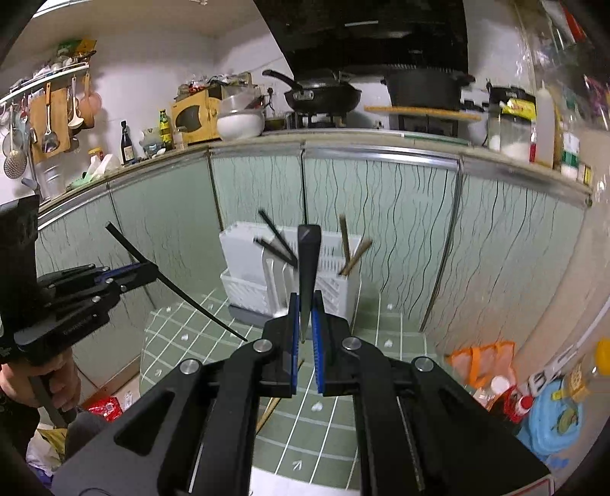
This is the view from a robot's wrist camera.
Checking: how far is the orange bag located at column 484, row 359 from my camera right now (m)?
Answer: 0.469
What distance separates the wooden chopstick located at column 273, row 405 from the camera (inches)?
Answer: 11.5
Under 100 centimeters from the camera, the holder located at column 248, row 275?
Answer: yes
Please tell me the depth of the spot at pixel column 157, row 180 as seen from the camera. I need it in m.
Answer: 0.713
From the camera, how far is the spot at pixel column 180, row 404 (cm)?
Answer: 4.9
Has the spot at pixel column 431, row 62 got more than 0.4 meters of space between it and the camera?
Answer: yes
